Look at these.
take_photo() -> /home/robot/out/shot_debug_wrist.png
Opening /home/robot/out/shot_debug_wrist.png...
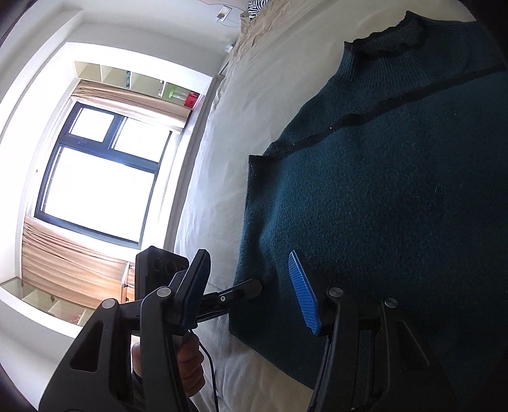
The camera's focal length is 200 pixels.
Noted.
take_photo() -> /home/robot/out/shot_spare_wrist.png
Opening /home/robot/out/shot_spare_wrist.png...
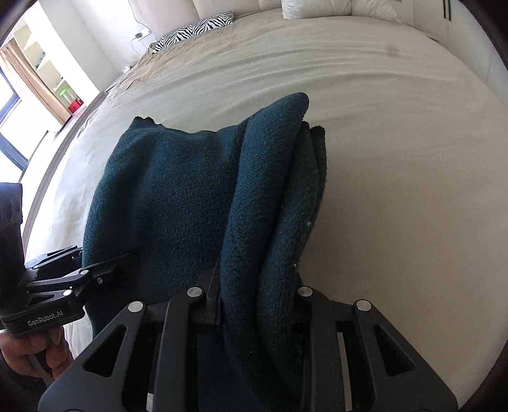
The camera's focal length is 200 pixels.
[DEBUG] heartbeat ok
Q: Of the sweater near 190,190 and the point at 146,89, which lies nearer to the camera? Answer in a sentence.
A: The sweater near 190,190 is the nearer one.
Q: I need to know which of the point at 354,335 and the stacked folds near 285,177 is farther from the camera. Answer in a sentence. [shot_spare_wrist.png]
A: The stacked folds near 285,177 are further away.
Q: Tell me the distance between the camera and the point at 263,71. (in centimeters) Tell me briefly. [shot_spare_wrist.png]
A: Estimated at 31.8 centimetres.
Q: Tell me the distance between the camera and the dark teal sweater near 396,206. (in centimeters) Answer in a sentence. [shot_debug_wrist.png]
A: The camera is 10.6 centimetres from the dark teal sweater near 396,206.
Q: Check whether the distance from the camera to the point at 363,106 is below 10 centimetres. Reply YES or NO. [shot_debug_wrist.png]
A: NO.
